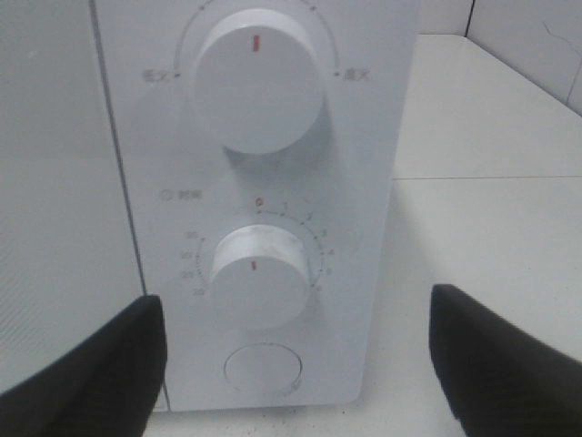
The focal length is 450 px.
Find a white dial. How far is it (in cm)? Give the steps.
Location: (259, 275)
Endpoints: (259, 225), (259, 329)
Apparent size = 329 - 225 = 104 px
Physical size ~ 4.0 cm
Distance from the camera = focal length * physical size / apparent size = 450 * 4.0 / 104 = 17.3 cm
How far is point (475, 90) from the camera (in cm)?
65.1
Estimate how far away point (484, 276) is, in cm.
33.1
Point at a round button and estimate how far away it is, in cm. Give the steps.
Location: (257, 90)
Endpoints: (194, 81), (321, 81)
Apparent size = 321 - 194 = 127 px
Physical size ~ 3.4 cm
Distance from the camera = focal length * physical size / apparent size = 450 * 3.4 / 127 = 12.0 cm
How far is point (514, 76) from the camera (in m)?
0.715
